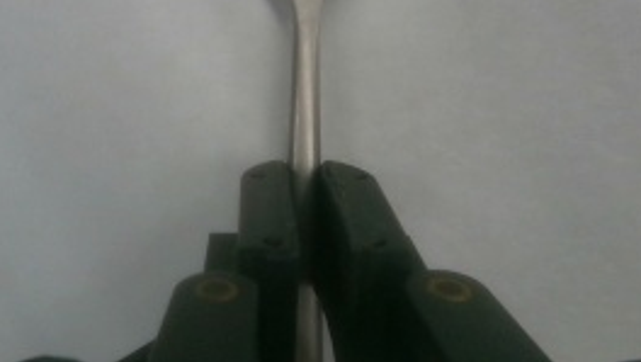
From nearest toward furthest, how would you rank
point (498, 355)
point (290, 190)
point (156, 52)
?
point (498, 355) < point (290, 190) < point (156, 52)

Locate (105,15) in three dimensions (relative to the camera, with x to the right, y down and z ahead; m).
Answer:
(-0.046, -0.036, 0.108)

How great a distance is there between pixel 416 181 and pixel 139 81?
65 mm

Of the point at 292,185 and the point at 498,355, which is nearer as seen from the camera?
the point at 498,355

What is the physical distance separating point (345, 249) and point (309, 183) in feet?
0.078

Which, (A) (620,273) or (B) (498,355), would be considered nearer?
(B) (498,355)

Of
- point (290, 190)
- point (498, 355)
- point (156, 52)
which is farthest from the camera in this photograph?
point (156, 52)

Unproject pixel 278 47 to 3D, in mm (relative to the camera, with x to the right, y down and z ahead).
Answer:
(-9, -29, 113)

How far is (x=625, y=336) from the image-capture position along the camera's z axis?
130 mm

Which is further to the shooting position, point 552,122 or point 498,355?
point 552,122

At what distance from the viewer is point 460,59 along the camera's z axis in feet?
0.388

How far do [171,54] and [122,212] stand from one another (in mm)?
37

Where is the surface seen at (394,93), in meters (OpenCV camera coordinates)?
(0.016, -0.019, 0.117)

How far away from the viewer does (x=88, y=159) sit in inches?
4.38

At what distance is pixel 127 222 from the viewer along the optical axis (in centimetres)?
11.4

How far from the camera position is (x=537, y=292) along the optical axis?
0.126 m

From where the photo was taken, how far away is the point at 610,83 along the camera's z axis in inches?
4.83

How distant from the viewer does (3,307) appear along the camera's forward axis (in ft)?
0.371

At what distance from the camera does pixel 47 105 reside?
109mm

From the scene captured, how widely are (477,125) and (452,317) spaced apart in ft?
0.214

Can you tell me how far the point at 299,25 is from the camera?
97 millimetres

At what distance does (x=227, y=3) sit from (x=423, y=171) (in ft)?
0.185

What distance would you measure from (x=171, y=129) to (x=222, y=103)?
0.50 inches
